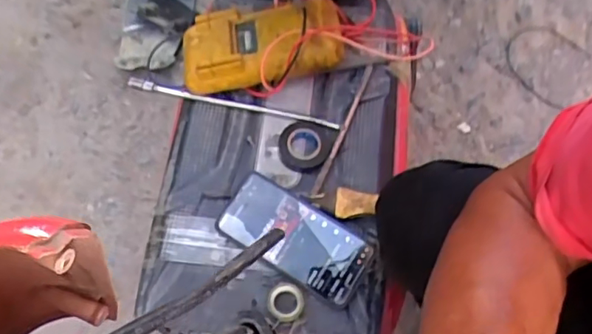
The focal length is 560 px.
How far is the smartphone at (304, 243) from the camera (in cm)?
60.2
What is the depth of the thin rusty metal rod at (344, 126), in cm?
65.7
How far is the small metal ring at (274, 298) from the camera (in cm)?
57.6
